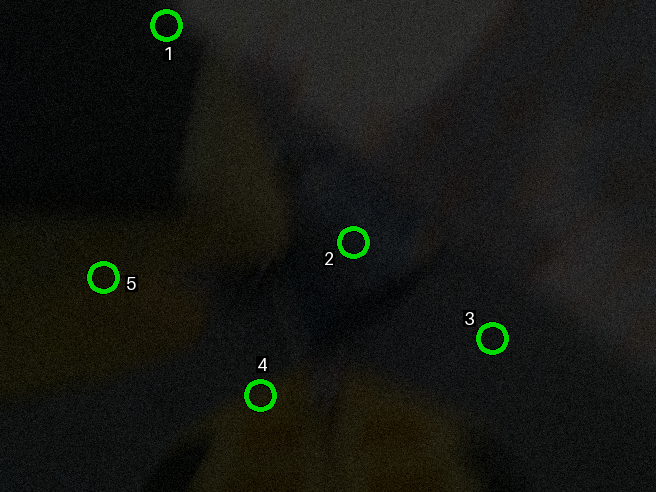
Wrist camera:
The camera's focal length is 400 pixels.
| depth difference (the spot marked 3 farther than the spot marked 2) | 9.8 centimetres. |
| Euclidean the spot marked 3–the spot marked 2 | 20.4 centimetres. |
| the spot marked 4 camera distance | 7.8 centimetres. |
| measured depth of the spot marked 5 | 6.4 centimetres. |
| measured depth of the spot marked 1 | 6.5 centimetres. |
